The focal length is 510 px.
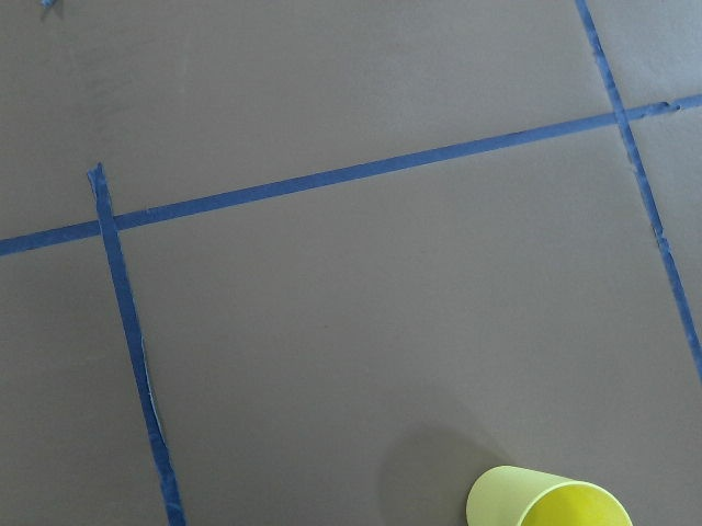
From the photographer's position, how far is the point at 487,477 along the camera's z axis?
340 mm

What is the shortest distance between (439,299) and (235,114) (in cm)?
19.2

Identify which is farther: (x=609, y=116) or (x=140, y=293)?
(x=609, y=116)

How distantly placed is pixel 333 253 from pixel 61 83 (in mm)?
211

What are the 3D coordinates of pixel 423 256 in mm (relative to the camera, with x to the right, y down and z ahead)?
(52, -6, 364)

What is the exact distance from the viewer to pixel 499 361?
0.363m

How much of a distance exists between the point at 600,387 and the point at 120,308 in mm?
338

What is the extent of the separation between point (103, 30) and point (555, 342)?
0.385 meters

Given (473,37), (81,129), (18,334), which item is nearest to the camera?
(18,334)

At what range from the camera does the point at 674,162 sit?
41.6cm

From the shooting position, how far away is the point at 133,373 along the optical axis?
12.47 inches

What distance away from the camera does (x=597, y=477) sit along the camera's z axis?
0.363 metres

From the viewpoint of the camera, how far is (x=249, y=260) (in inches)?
13.39

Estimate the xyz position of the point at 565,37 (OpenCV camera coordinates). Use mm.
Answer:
(174, -186, 414)

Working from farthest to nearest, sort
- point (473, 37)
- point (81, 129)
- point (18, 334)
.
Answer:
point (473, 37) → point (81, 129) → point (18, 334)

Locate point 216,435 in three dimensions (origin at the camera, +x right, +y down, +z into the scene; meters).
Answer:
(-0.085, 0.107, 0.320)

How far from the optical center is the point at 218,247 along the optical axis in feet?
1.108

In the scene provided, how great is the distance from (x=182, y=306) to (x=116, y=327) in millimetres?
41

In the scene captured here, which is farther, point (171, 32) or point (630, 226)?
point (630, 226)

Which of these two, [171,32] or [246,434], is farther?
[171,32]

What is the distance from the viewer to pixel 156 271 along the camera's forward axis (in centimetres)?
32.8

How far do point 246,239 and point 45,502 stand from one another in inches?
7.72

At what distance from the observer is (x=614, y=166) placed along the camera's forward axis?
0.405 metres
